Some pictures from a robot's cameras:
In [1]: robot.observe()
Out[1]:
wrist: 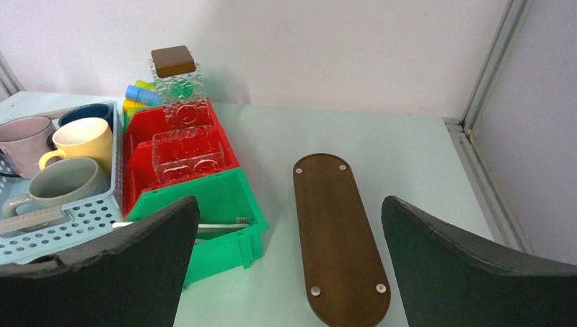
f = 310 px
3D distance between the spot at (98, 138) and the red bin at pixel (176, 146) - 0.115 m
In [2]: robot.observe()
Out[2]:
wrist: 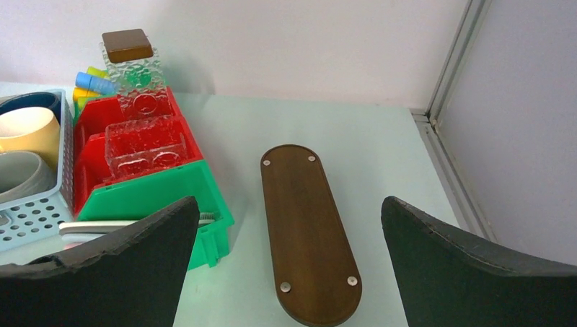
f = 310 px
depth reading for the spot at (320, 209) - 0.445 m
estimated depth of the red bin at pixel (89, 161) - 0.463 m
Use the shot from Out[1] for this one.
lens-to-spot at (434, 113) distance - 0.732 m
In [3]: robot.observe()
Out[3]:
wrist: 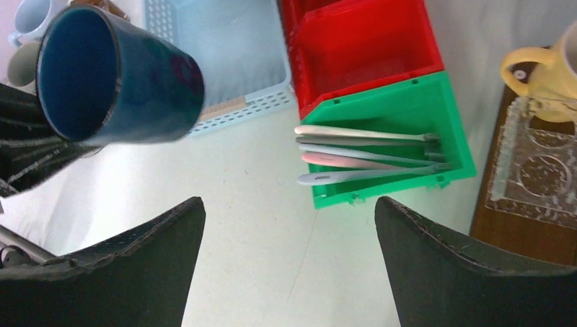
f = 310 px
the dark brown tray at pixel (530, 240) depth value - 0.325 m
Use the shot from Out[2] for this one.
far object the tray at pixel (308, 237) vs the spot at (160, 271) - the tray at pixel (308, 237)
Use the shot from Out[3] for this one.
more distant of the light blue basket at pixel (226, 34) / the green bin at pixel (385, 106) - the light blue basket
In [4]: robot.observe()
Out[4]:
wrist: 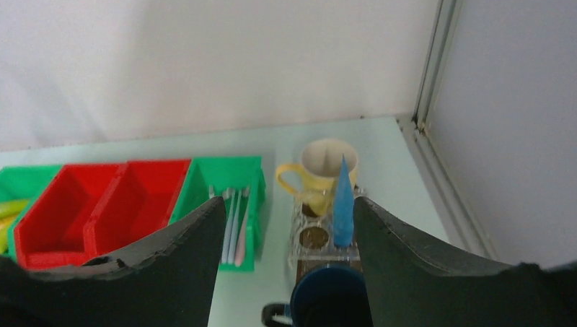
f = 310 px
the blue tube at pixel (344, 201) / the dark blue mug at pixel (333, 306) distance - 0.120 m
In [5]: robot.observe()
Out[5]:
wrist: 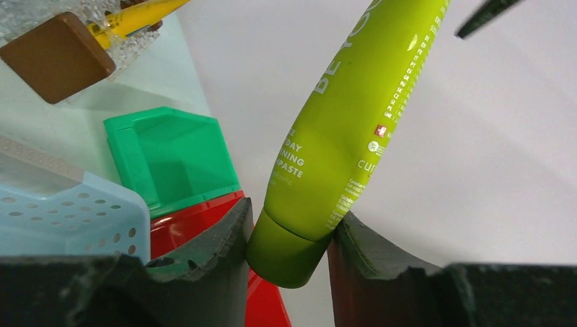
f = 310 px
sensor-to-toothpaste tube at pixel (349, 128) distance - 0.099 m
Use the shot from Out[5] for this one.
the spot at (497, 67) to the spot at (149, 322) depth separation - 0.536 m
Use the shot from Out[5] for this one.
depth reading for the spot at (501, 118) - 0.585 m
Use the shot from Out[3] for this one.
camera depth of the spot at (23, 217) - 0.580 m
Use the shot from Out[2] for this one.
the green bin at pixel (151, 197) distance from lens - 0.414 m
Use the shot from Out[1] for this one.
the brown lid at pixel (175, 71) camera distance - 0.494 m
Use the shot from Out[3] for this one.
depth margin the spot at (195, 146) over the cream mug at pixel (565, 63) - 0.242 m
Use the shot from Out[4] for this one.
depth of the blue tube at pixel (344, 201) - 0.362 m
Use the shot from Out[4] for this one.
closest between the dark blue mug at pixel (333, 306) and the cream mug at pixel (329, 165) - the dark blue mug
